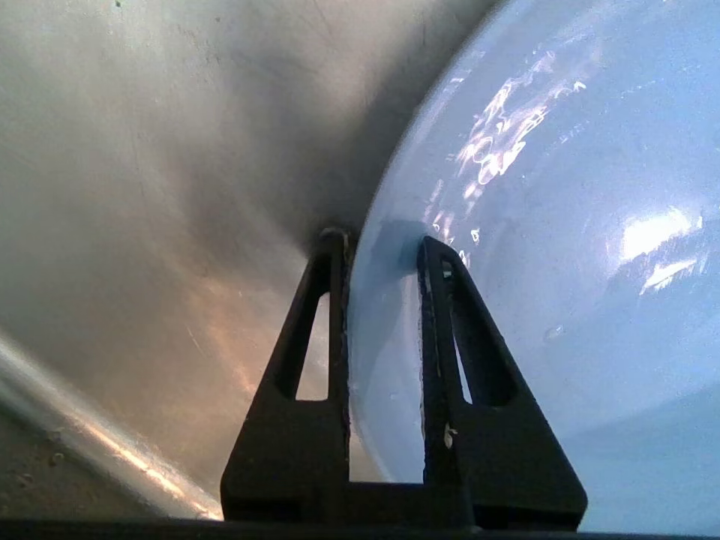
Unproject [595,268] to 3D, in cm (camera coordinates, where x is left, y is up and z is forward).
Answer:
(-6.3, 0.0, 13.4)

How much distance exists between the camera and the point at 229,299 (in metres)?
0.122

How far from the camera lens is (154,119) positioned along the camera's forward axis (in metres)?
0.099

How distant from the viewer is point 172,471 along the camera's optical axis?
0.465ft

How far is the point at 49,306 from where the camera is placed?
0.376 feet

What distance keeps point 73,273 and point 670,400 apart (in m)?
0.177

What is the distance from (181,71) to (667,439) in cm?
18.0

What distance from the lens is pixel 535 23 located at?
105mm

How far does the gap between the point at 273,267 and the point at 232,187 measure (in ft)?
0.073

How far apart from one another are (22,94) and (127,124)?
0.020 m

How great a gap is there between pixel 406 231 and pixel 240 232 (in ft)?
0.131

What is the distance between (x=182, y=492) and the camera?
14.4 centimetres

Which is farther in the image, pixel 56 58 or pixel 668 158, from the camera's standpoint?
pixel 668 158

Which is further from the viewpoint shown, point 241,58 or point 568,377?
point 568,377

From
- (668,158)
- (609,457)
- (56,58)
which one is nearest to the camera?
(56,58)

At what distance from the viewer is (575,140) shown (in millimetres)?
118

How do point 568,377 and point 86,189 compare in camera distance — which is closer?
point 86,189

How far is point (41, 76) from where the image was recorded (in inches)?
3.58

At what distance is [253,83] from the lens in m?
0.100

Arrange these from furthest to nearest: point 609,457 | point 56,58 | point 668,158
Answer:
point 609,457, point 668,158, point 56,58

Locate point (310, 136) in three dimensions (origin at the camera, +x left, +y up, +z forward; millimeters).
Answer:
(11, 29, 108)

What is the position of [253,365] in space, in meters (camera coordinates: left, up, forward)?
(0.029, -0.026, 0.133)

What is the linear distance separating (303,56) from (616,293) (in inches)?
4.10
